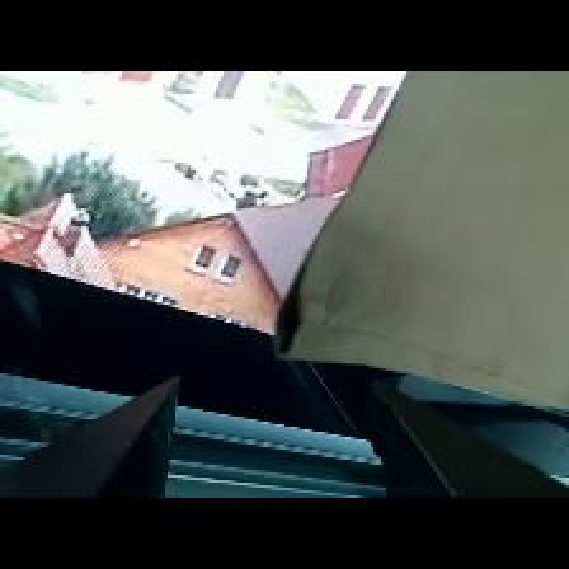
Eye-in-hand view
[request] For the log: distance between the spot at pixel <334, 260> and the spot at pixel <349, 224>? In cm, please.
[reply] 1.4 cm
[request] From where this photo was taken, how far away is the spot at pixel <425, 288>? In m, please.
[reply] 0.241 m
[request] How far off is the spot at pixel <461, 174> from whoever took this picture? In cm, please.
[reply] 22.5 cm
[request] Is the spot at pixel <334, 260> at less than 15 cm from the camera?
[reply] Nope
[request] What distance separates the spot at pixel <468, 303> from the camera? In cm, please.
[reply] 25.2 cm
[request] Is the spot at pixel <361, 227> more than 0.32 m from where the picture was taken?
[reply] Nope
